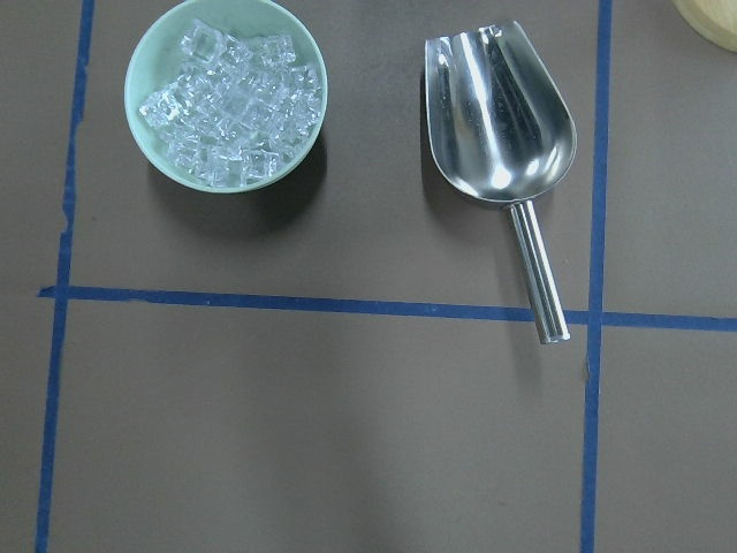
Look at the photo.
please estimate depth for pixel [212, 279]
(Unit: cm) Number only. 40.1
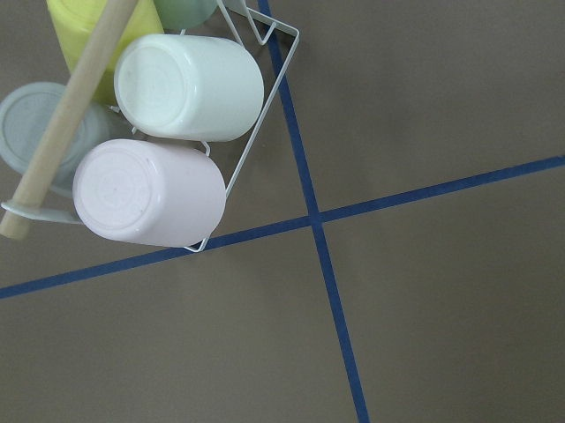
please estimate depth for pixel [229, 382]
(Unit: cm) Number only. 38.1
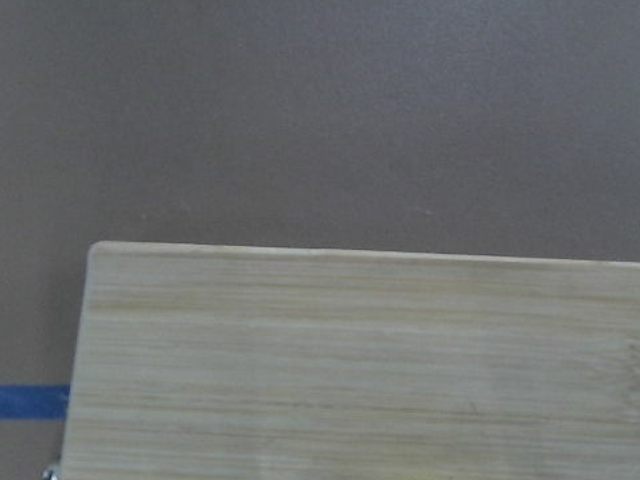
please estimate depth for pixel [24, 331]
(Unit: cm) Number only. 19.3
